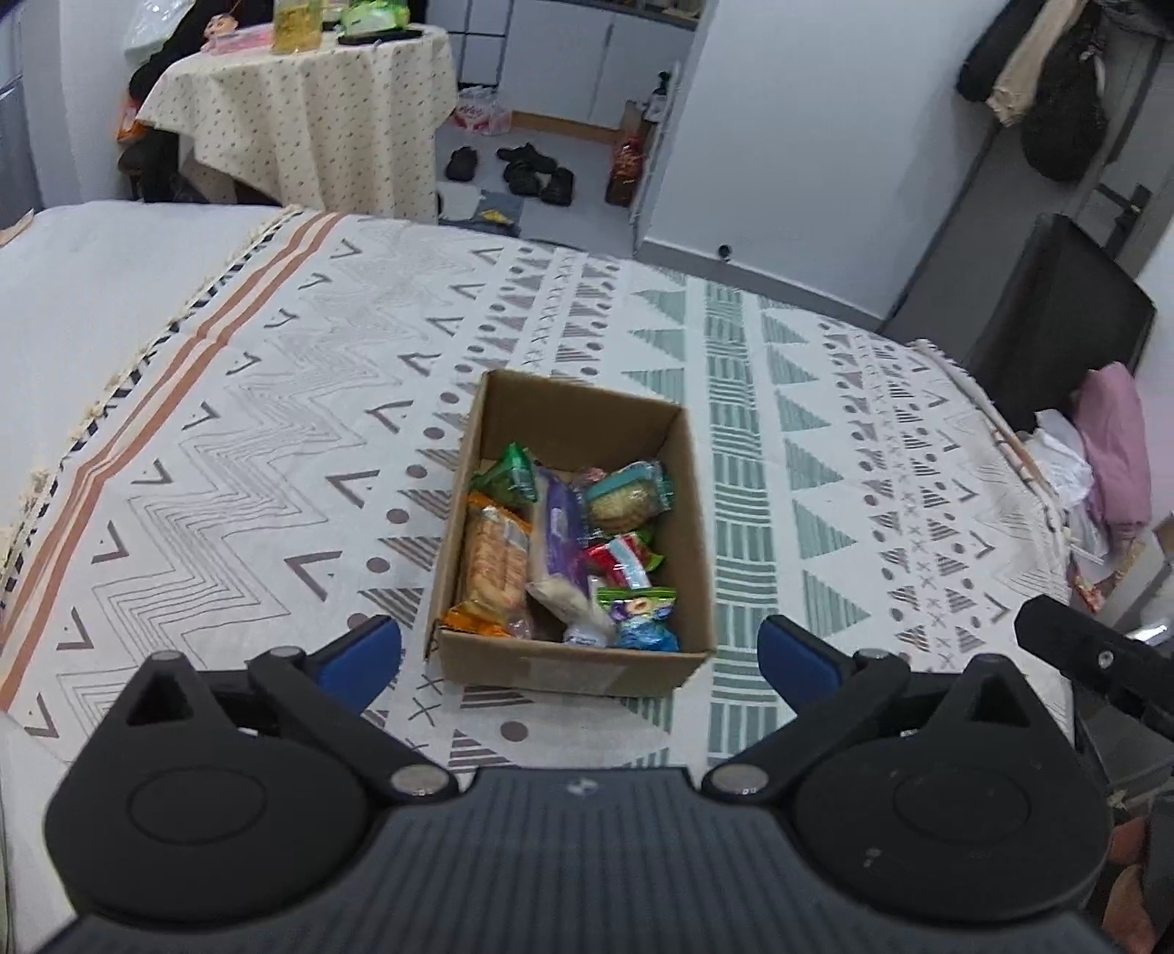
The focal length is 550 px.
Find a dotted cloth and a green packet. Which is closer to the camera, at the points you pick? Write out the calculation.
Dotted cloth: pixel (309, 125), depth ~ 65.7 cm
Green packet: pixel (508, 474), depth ~ 35.9 cm
Comparison: 35.9 < 65.7
Answer: green packet
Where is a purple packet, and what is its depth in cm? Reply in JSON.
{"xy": [562, 529], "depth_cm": 36.0}
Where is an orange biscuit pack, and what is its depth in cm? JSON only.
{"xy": [494, 566], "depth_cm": 31.0}
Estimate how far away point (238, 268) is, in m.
0.58
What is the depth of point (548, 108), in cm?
227.9
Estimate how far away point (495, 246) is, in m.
0.70
